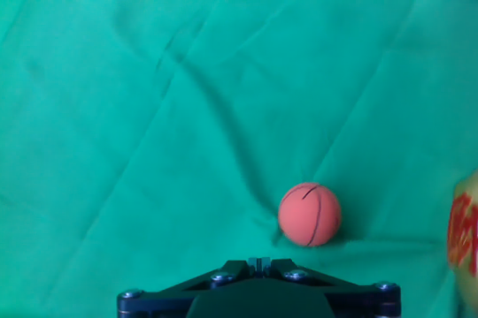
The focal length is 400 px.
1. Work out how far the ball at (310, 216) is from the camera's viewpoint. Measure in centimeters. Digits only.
36.6
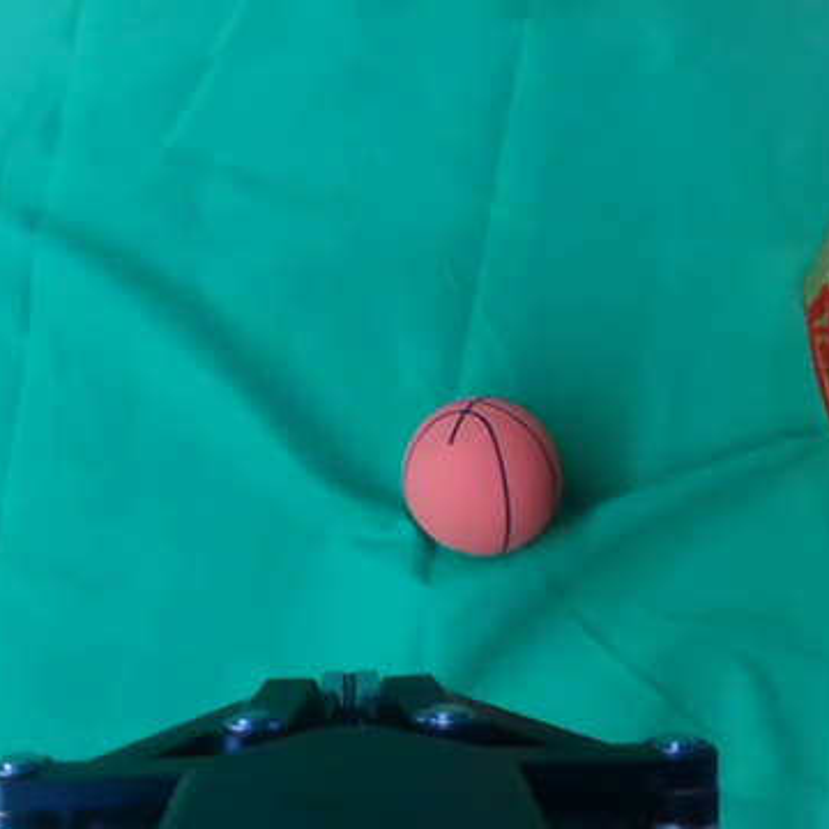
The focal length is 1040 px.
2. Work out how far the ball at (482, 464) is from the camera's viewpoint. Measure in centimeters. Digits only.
37.5
